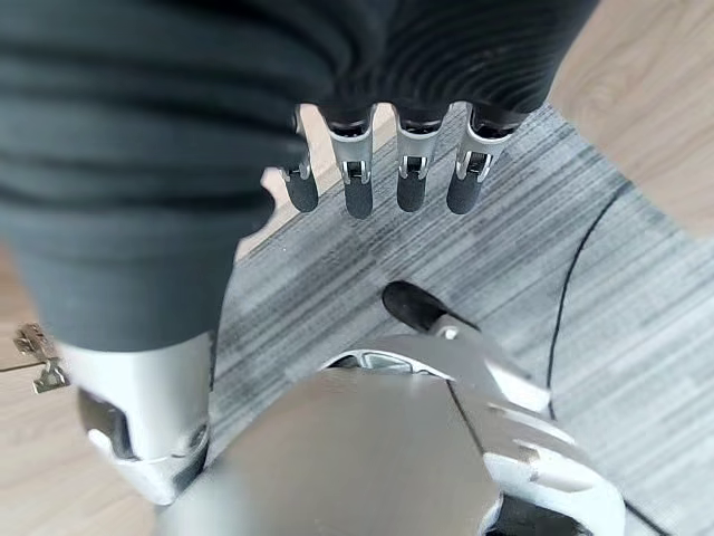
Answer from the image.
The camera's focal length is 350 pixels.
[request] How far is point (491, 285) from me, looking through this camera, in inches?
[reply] ~23.1 in
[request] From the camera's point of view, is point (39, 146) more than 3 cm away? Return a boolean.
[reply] true
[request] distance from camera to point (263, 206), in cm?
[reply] ~6.8 cm
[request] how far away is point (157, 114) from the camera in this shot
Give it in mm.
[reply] ~46 mm
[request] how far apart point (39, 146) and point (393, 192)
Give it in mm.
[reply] ~595 mm
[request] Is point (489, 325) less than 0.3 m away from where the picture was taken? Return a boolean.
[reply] false
